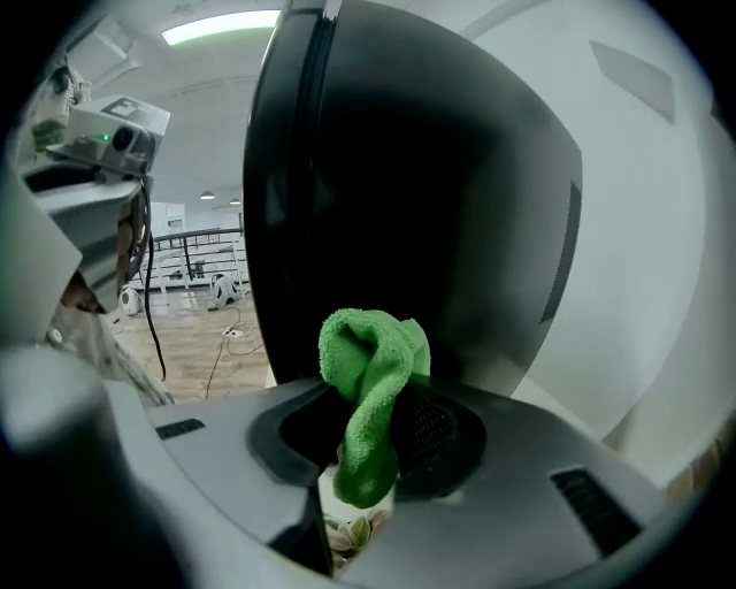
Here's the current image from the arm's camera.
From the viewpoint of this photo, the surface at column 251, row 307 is 218 cm away.
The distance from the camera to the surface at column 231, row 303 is 226 cm.
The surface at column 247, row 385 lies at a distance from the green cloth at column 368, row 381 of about 150 cm.
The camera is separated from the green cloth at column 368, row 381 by 8 cm.
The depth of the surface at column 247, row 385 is 106 cm.
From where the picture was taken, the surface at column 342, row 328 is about 9 cm away.
